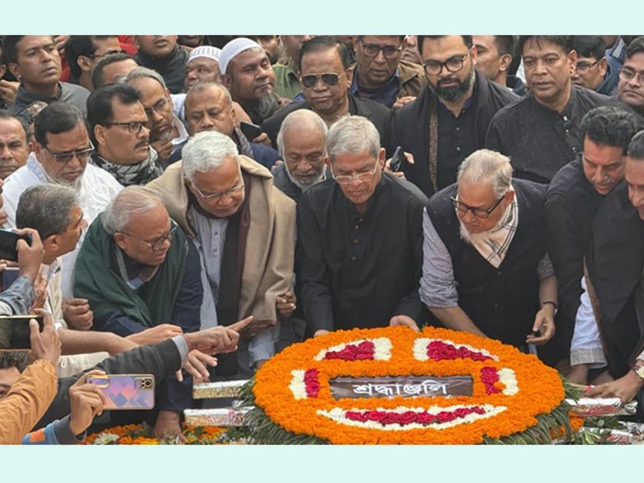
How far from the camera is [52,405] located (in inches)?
310

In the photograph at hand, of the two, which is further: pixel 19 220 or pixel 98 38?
pixel 98 38

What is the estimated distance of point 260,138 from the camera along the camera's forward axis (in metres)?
9.67

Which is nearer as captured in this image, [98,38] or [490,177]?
[490,177]

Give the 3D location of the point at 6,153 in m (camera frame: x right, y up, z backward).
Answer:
(-1.94, 0.54, -9.06)

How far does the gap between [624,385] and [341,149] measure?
2.11m

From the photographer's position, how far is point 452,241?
866 cm

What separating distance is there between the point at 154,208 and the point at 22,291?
1.08 metres

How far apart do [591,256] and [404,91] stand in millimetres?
1918

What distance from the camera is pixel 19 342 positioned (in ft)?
24.2

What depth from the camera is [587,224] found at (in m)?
8.80

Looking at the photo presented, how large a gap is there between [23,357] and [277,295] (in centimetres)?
178

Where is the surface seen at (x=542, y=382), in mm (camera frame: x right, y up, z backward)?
(1233, -791, -8269)

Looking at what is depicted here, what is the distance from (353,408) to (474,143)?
2.07 m

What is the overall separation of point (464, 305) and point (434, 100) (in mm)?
1403

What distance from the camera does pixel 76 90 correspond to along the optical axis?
9963 millimetres

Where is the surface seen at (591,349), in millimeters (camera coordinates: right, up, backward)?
(1577, -630, -8647)

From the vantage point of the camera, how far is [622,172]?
8.64m

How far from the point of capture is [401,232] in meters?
8.81

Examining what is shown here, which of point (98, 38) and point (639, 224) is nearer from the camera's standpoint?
point (639, 224)

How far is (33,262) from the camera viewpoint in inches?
309
